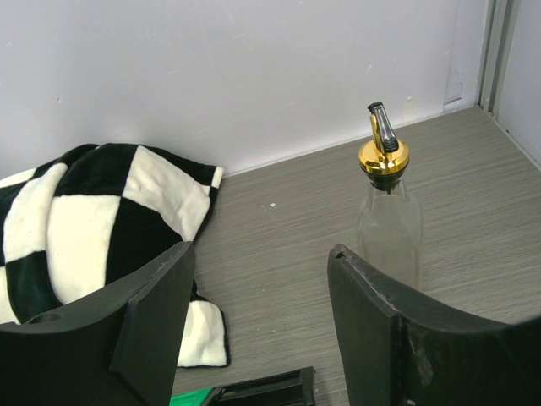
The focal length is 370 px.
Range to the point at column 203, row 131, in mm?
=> 670 mm
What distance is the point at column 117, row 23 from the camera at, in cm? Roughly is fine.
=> 53 cm
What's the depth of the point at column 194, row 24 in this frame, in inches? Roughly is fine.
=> 21 in
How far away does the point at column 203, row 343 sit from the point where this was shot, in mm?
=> 453 mm
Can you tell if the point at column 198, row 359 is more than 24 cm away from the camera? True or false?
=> true
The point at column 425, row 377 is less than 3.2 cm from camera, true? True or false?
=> false
